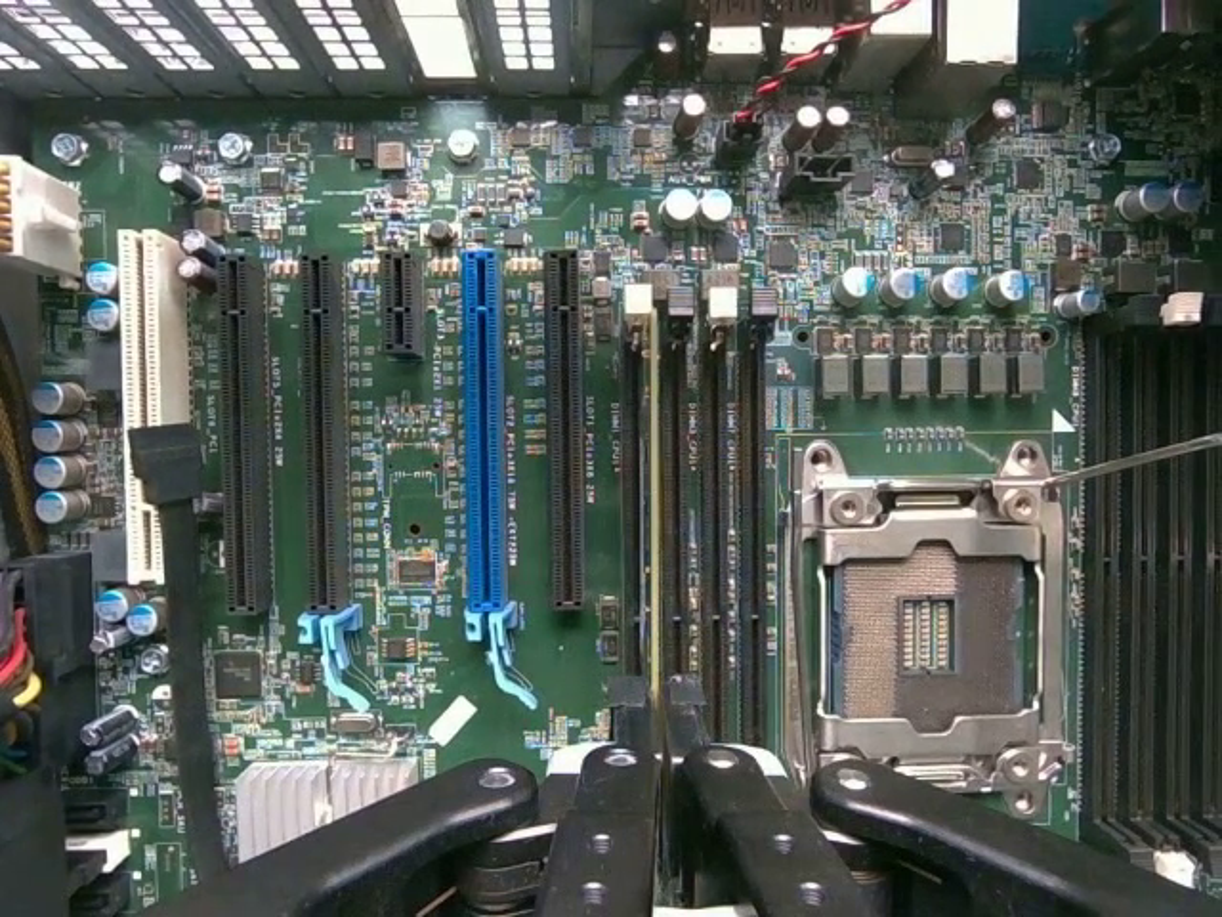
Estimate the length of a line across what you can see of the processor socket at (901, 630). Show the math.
Physical span ≈ 7.4 cm
Edges: (796, 634), (1063, 624)
Span in the image = √((1063 − 796)² + (634 − 624)²) = 267 px
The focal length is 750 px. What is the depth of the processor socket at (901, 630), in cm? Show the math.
Depth = focal length × physical span ÷ span in the image = 750 × 7.4 ÷ 267 = 20.8 cm
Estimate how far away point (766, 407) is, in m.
0.201
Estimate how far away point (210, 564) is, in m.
0.197
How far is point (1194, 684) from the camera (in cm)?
20.4
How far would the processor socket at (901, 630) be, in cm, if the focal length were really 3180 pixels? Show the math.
Depth = focal length × physical span ÷ span in the image = 3180 × 7.4 ÷ 267 = 88.1 cm
